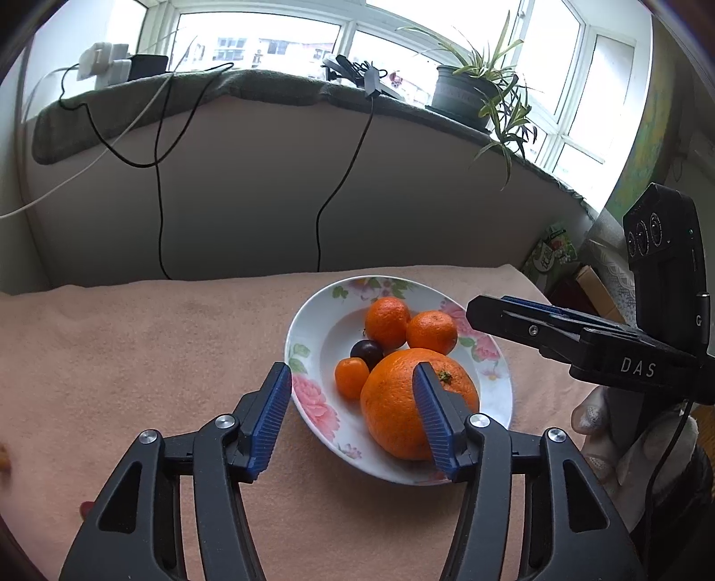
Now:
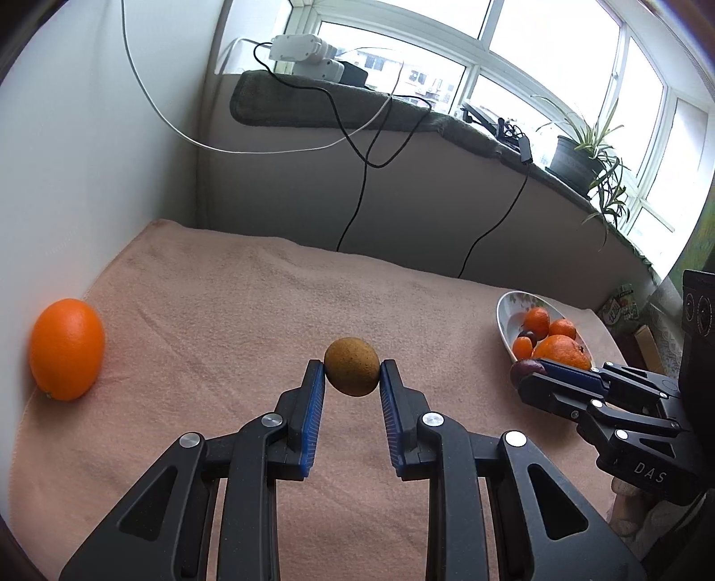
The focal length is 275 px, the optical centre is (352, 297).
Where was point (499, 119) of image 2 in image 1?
[337, 58]
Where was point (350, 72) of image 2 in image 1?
[141, 65]
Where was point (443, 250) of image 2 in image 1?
[282, 234]
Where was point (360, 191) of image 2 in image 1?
[159, 196]
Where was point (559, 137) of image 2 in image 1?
[438, 69]
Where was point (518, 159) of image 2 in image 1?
[361, 96]
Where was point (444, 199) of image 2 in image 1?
[262, 172]
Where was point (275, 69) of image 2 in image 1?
[74, 93]
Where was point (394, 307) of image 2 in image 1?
[152, 348]
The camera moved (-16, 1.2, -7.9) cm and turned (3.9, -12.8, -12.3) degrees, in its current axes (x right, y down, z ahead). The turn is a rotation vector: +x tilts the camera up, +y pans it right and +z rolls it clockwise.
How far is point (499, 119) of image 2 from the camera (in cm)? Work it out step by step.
Same point in image 1: (337, 58)
Lens distortion: too large to triangulate
Depth ≈ 38.6 cm
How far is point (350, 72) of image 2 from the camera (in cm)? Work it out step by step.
Same point in image 1: (141, 65)
Lens distortion: too large to triangulate
Depth ≈ 32.7 cm
